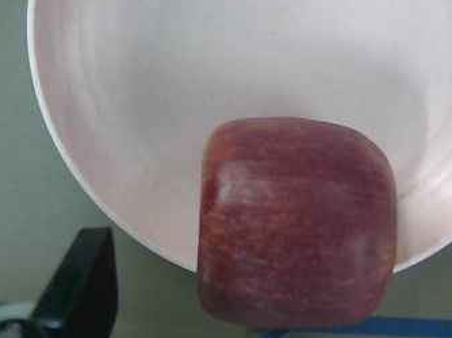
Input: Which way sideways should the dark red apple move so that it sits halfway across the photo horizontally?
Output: left
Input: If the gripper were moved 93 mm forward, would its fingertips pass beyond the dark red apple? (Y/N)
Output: Y
